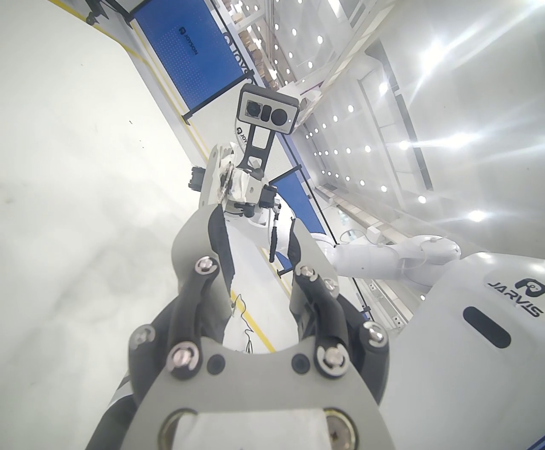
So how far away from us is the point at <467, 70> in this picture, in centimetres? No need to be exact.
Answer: About 255 centimetres.
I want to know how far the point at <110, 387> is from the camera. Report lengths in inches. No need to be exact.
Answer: About 8 inches.
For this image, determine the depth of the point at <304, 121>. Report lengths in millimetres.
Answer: About 7296 millimetres.
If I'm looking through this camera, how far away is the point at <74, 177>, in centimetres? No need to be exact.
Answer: About 26 centimetres.
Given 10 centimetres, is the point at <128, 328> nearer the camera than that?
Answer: No.
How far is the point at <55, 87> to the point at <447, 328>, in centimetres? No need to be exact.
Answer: About 72 centimetres.
